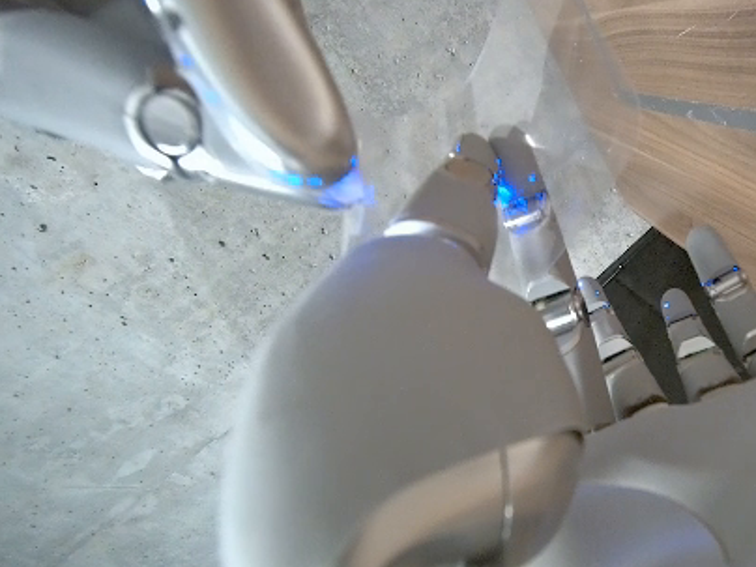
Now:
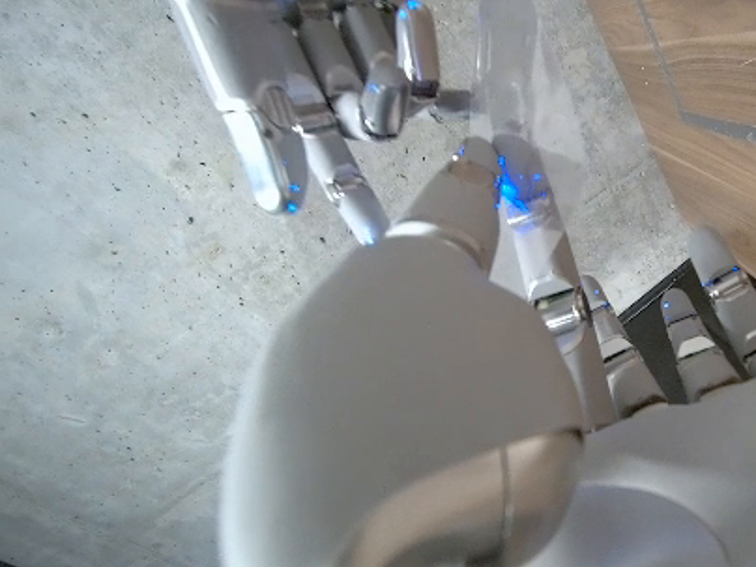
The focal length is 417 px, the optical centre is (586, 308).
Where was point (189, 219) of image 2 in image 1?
[41, 227]
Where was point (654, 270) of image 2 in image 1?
[599, 257]
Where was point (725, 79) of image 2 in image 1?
[661, 52]
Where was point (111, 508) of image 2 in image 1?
out of view
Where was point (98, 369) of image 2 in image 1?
out of view
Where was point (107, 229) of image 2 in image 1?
out of view
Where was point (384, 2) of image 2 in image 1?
out of view
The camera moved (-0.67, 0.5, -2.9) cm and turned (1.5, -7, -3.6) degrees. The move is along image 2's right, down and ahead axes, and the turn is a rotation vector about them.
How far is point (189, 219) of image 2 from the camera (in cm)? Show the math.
In image 1: (41, 227)
Lens distortion: small
Corrected for the turn = (41, 227) rotated by (-1.5, 7, 3.6) degrees = (167, 220)
Disparity in x = 167 - 189 = -22 px
Pixels from centre = 167 - 586 = -419 px
Depth = (focal length * move right - pixels from centre * move ahead) / disparity = (417 * (-0.67) - (-419) * (-2.9)) / (-22) = (-279.39 - 1215.1) / (-22) = -1494.49 / (-22) = 67.9 cm
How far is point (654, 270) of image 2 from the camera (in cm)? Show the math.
In image 1: (599, 257)
Lens distortion: small
Corrected for the turn = (599, 257) rotated by (-1.5, 7, 3.6) degrees = (653, 270)
Disparity in x = 653 - 654 = -1 px, too small to triangulate
Depth by eye ≈ 89.7 cm
